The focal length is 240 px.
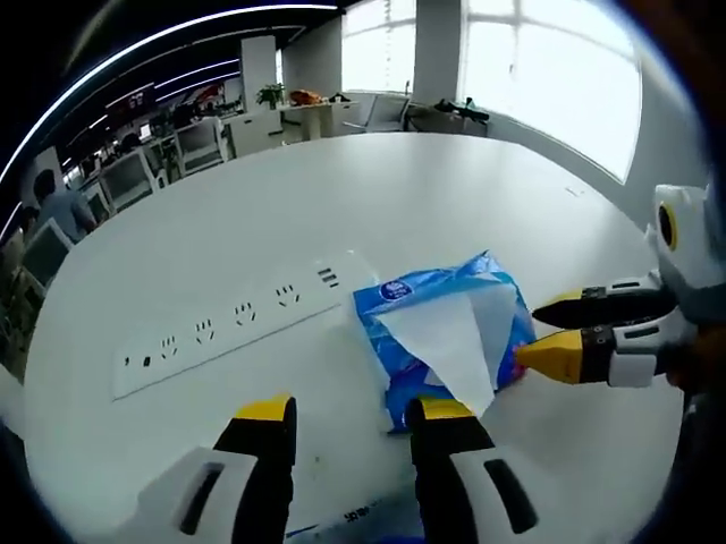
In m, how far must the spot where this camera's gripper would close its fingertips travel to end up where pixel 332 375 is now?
0.05

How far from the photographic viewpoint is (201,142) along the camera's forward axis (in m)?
1.63

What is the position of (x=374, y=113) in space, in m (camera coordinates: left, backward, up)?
(-0.129, -1.771, 1.573)

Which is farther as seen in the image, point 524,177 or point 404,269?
point 524,177

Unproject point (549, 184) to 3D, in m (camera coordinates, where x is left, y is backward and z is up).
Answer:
(-0.622, -0.554, 0.339)

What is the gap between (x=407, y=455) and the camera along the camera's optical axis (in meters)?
0.12

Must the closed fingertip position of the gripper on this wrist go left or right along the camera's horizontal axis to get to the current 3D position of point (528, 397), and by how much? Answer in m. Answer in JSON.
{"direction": "right", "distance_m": 0.140}

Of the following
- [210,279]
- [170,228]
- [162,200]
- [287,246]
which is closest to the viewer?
[210,279]

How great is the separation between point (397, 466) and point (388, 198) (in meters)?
0.34

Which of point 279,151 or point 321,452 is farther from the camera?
point 279,151

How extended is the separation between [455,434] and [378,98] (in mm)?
2338

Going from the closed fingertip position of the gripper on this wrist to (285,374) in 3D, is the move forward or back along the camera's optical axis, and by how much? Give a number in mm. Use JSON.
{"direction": "forward", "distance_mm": 40}

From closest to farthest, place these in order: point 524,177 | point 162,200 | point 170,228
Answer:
point 170,228 → point 162,200 → point 524,177

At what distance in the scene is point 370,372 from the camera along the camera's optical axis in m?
0.17

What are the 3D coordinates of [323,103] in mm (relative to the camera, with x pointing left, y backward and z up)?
(455, -2311, 2265)

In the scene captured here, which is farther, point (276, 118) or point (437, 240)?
point (276, 118)

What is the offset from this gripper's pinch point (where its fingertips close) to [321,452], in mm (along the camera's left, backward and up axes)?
(23, -2, -56)

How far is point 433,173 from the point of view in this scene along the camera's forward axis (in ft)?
1.48

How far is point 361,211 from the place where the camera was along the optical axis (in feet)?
1.06

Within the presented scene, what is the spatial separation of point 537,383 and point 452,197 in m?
0.32

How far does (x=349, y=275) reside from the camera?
23.4 centimetres

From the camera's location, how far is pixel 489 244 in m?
0.28

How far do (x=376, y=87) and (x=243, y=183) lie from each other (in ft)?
12.03

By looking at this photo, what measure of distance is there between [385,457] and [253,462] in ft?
0.33

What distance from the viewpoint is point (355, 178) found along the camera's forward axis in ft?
1.34

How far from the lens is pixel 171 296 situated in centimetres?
21.1

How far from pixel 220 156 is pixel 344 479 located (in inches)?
103.48
